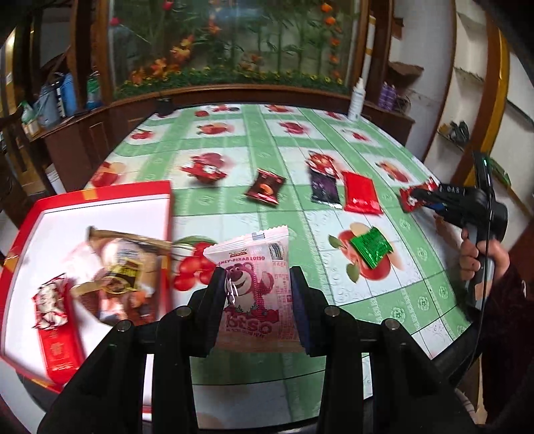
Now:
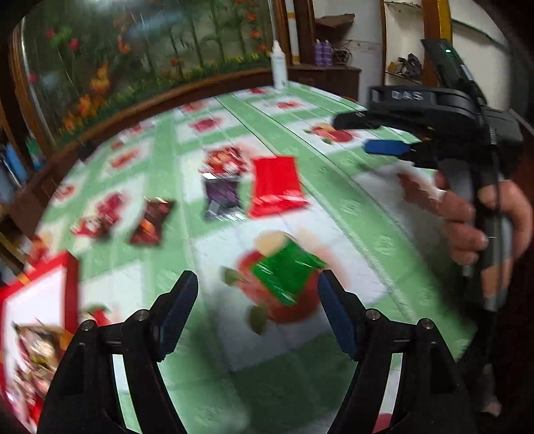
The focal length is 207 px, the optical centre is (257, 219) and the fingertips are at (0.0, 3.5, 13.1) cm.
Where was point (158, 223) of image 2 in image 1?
[275, 190]
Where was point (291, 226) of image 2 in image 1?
[370, 223]
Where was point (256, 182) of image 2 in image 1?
[347, 188]
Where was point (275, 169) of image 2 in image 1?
[361, 184]
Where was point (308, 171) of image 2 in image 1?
[379, 193]
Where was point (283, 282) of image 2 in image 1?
[371, 254]
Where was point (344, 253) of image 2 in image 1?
[401, 250]
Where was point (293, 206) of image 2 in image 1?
[372, 212]
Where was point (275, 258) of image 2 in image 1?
[367, 237]
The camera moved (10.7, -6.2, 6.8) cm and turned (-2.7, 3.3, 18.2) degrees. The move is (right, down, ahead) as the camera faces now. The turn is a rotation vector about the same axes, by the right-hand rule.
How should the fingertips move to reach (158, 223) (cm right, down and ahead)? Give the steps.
In image 1: (275, 190)
Lens distortion: too large to triangulate
Estimated depth ~ 21.7 cm
Right of the camera ~ -11.3 cm
Down from the camera ~ 0.5 cm
Offset = (right, down, depth) - fingertips = (-11.3, 0.5, 21.7) - (0.0, 3.5, 13.1) = (-11.3, -3.0, 8.6) cm
If I closed now, would that point be between the fingertips? no
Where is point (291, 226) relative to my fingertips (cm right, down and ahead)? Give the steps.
In image 1: (370, 223)
Lens distortion: too large to triangulate
Estimated depth ~ 20.4 cm
Right of the camera = (x - centre x) * depth / focal length = (291 - 257) * 20.4 / 207 = 3.4 cm
Down from the camera = (y - centre y) * depth / focal length = (226 - 219) * 20.4 / 207 = 0.7 cm
Offset = (right, down, depth) - fingertips = (3.4, 0.7, 20.4) - (0.0, 3.5, 13.1) = (3.4, -2.8, 7.3) cm
If I closed now, would that point be between the fingertips? no
